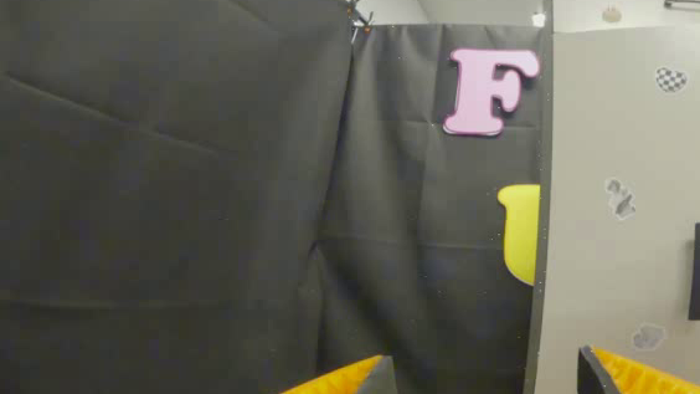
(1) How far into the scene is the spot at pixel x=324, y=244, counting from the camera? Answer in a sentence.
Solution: I'd say 1.290 m.
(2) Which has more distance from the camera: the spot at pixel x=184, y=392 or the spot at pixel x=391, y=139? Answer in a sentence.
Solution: I think the spot at pixel x=391, y=139.
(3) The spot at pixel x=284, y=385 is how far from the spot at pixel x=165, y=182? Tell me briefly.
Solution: 0.734 m or so.
